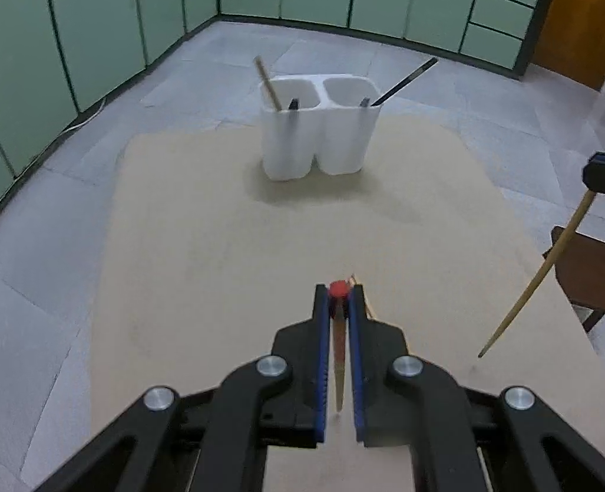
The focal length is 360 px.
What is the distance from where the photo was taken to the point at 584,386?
1.033 feet

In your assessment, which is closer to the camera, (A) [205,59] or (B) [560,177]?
(B) [560,177]

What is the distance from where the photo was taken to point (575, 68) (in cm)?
203.7

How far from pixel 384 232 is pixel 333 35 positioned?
2.08 metres

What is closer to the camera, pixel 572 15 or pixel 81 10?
pixel 81 10

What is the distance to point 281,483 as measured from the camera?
0.904 ft

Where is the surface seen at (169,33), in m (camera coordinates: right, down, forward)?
(-0.793, -1.172, 1.711)

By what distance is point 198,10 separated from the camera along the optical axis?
1892 mm

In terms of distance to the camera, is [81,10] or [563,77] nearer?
[81,10]

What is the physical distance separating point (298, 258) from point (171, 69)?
1754 millimetres

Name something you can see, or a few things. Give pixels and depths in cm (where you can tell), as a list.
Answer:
- beige cloth [218,236]: 43.5 cm
- brown chair [592,277]: 73.4 cm
- plain wooden chopstick [536,277]
- red-topped chopstick [337,348]
- white two-compartment holder [316,135]: 43.9 cm

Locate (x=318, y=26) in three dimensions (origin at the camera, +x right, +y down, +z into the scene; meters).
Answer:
(0.078, -1.423, 2.065)

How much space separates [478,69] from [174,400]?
8.065ft

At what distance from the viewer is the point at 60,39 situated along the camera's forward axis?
105.4 centimetres

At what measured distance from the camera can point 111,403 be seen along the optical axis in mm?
305

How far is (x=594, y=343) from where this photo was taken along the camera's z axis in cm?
85.8

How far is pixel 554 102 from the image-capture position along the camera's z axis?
1.78 metres

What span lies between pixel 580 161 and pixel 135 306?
6.461 ft
